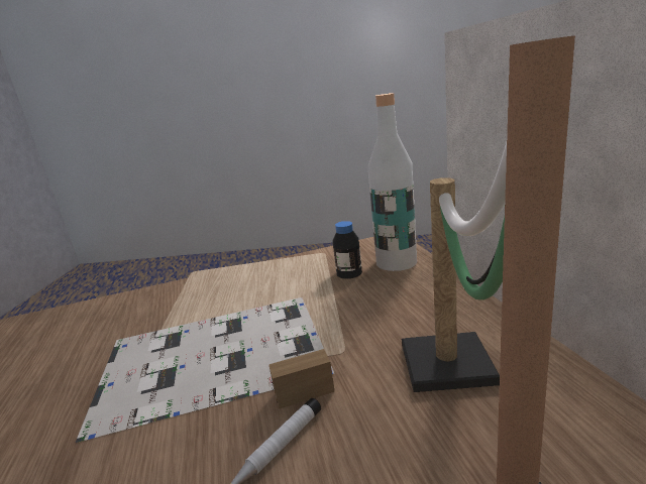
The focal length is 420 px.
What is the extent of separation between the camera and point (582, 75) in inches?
21.80

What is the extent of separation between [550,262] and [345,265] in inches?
20.75

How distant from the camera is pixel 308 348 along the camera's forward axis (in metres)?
0.565

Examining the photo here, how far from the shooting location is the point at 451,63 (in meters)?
0.832

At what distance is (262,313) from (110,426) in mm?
261

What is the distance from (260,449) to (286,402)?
7.4cm

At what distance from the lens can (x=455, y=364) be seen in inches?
18.76

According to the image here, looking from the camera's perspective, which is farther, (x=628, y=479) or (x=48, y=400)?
(x=48, y=400)

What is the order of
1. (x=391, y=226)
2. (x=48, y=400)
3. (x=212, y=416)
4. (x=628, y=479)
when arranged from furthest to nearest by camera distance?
(x=391, y=226)
(x=48, y=400)
(x=212, y=416)
(x=628, y=479)

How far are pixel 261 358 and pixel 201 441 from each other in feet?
0.454

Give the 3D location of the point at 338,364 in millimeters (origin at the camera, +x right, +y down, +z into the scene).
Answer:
(20, 155, 527)

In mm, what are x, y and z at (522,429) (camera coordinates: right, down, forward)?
(123, 116, 258)

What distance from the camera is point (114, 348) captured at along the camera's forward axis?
628mm

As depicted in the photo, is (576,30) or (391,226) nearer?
(576,30)

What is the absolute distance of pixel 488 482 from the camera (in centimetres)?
35.5

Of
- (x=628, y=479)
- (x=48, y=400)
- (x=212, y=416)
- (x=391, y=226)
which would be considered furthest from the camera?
(x=391, y=226)

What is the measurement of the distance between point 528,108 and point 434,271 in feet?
0.908

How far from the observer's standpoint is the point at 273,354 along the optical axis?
0.563 m

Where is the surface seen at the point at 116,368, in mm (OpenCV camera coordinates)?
(-286, 176, 579)

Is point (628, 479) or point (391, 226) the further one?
point (391, 226)

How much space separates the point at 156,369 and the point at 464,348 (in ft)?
1.321

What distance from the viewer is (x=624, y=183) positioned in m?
0.529

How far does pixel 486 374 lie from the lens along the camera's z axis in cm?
45.5
